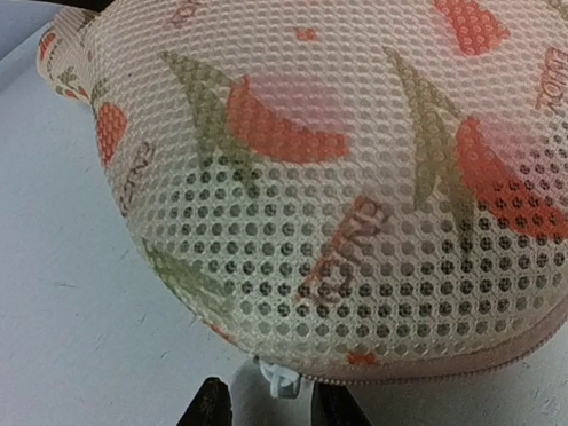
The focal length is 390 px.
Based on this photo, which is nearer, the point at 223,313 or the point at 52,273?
the point at 223,313

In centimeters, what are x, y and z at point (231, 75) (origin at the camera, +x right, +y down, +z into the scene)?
(-1.1, -2.8, 7.7)

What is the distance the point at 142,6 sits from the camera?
0.316 ft

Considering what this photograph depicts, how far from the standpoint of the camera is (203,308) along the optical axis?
0.217 ft

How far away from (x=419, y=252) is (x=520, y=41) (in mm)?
56

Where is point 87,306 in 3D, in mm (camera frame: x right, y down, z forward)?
(-72, 35, 130)

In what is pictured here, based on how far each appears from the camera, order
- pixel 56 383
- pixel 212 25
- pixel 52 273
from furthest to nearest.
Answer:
1. pixel 52 273
2. pixel 56 383
3. pixel 212 25

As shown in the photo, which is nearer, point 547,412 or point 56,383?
point 547,412

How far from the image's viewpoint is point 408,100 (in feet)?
0.226

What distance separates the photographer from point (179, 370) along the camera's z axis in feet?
0.362

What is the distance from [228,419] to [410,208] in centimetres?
6.4

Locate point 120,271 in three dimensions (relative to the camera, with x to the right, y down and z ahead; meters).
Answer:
(-0.060, 0.022, 0.136)

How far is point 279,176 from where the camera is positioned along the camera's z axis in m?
0.067

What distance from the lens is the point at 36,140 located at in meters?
0.204

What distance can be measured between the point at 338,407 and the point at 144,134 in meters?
0.072

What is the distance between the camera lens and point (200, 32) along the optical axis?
85 millimetres

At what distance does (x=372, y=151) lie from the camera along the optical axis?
66 mm

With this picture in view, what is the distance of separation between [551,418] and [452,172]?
0.077 m

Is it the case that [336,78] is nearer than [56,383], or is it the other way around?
[336,78]

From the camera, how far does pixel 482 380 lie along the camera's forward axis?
9.0 centimetres

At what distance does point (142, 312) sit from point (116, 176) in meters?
0.062

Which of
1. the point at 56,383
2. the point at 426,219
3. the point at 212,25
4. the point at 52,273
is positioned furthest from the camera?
the point at 52,273

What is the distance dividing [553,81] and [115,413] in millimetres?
148
